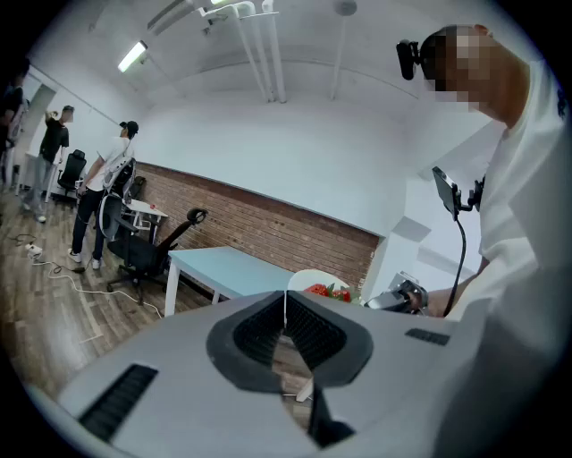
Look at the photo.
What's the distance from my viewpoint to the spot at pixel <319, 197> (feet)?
About 4.3 ft.

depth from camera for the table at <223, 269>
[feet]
The table at <223, 269> sits about 2.7 ft away.

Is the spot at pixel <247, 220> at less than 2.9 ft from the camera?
no

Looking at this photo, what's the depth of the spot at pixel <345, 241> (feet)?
Roughly 4.5 ft.

